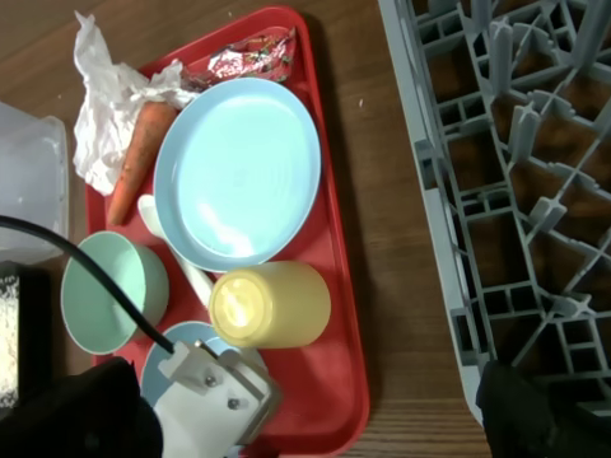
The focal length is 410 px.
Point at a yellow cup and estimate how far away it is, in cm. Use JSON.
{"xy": [271, 304], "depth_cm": 28.2}
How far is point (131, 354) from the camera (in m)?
0.436
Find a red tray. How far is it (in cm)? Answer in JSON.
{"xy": [316, 426], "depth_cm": 34.2}
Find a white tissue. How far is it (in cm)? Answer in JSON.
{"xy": [121, 89], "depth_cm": 42.5}
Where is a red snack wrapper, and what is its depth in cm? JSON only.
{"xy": [256, 57], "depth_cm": 40.3}
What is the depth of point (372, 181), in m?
0.349
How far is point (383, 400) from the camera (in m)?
0.323
